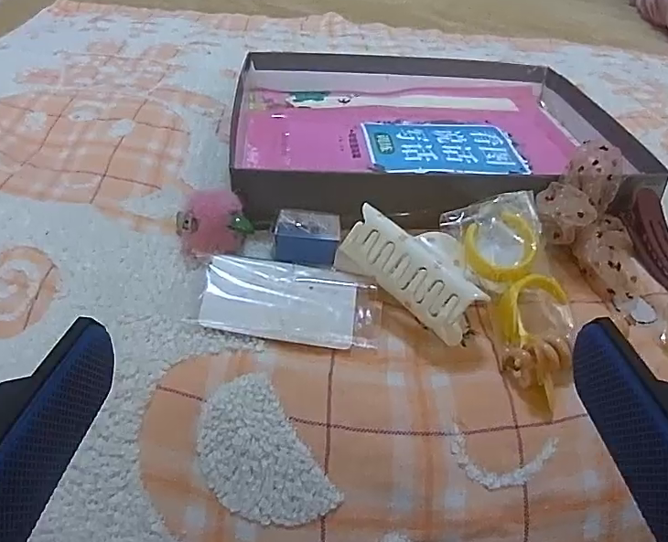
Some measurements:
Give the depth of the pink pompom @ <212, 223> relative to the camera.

11.0 inches

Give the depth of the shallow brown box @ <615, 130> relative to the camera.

16.1 inches

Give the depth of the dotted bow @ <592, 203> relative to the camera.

12.1 inches

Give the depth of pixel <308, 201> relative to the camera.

12.6 inches

